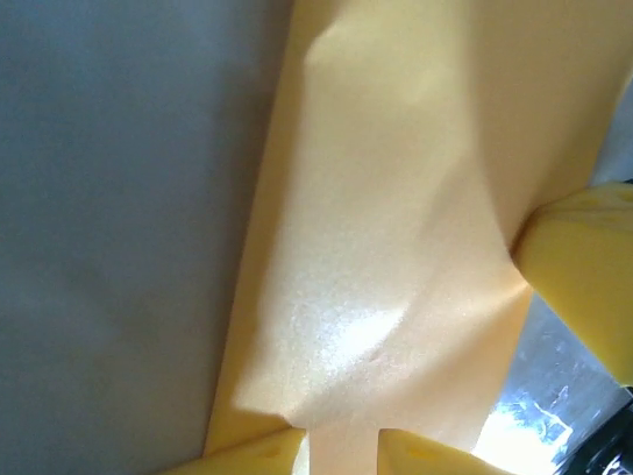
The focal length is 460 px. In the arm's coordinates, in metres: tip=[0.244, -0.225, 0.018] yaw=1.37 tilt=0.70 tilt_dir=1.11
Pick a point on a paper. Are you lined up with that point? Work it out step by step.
Paper: at (381, 233)
Spot straight below the gripper: (326, 433)
Gap right in the image ~ 0.010 m
Gap up in the image ~ 0.046 m
Image right, in the arm's axes = (cos(yaw), sin(yaw)) = (cos(1.37), sin(1.37)) = (0.199, 0.980)
Image up, in the arm's axes = (-sin(yaw), cos(yaw)) = (-0.980, 0.199)
Move = gap right * image right + gap up * image up = 0.010 * (0.199, 0.980) + 0.046 * (-0.980, 0.199) = (-0.043, 0.019) m
Goal = tip + move = (0.244, -0.225) + (-0.043, 0.019) = (0.201, -0.206) m
Length of the move = sqrt((-0.043)**2 + 0.019**2) = 0.047 m
Lined up (within 0.02 m)? 0.047 >= 0.02, so no
